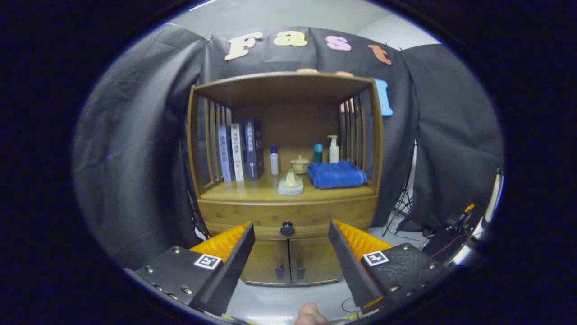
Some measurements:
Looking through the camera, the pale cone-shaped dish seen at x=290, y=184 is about 41.0 cm away.
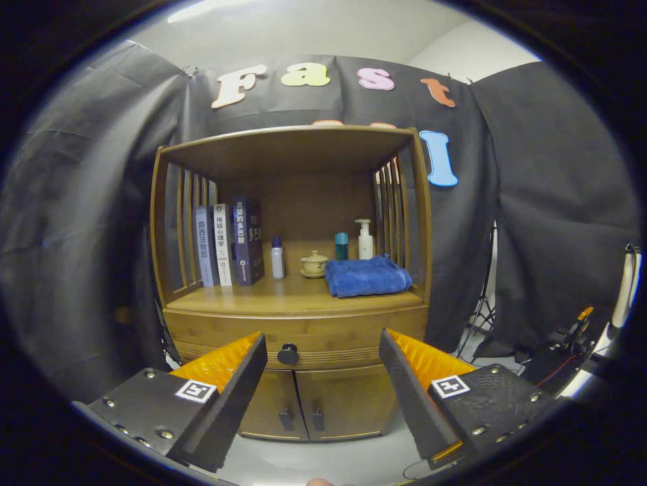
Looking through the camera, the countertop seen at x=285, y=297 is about 46.9 cm away.
